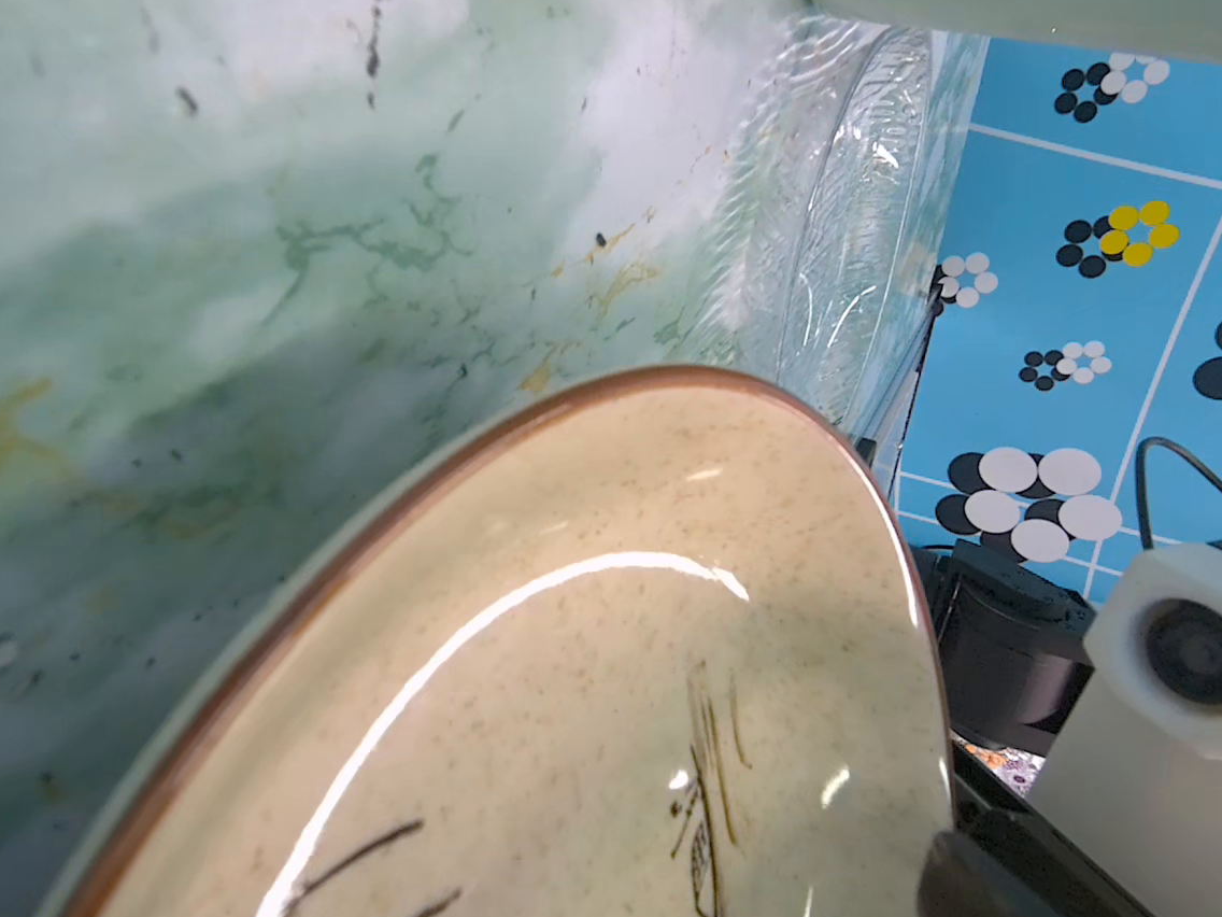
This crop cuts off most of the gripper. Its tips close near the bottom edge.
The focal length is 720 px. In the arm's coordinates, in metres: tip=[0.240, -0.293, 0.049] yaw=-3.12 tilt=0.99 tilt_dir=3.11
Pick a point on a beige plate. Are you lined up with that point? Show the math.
Beige plate: at (498, 882)
Where the gripper would land if it went straight down: (445, 801)
Offset right in the picture ≈ 0.005 m
Offset up in the picture ≈ -0.020 m
Picture right, in the arm's axes = (cos(yaw), sin(yaw)) = (cos(-3.12), sin(-3.12)) = (-1.000, -0.022)
Picture up, in the arm's axes = (-sin(yaw), cos(yaw)) = (0.022, -1.000)
Move = offset right × picture right + offset up × picture up = 0.005 × (-1.000, -0.022) + (-0.020) × (0.022, -1.000) = (-0.005, 0.020) m
Target = tip + move = (0.240, -0.293) + (-0.005, 0.020) = (0.235, -0.273) m
Length of the move = √((-0.005)² + 0.020²) = 0.021 m
Lined up (within 0.02 m)? 0.021 ≥ 0.02, so no
